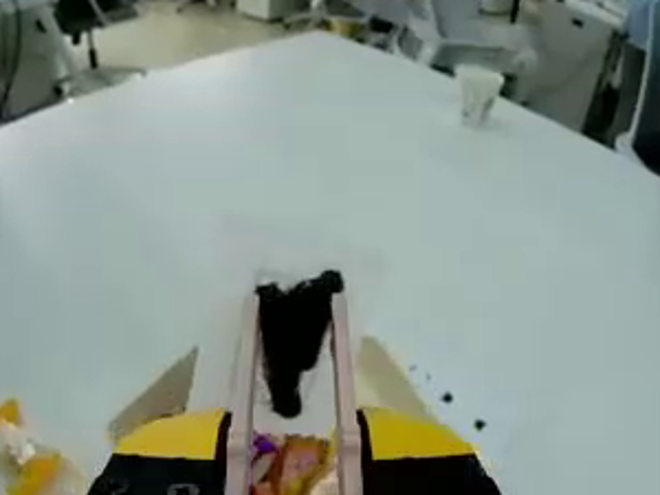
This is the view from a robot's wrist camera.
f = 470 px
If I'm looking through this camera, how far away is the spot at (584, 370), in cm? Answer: 35.6
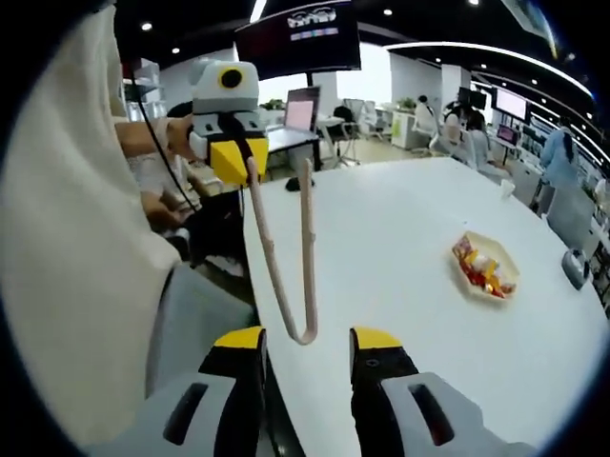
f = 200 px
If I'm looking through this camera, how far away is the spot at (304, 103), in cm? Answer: 80.6
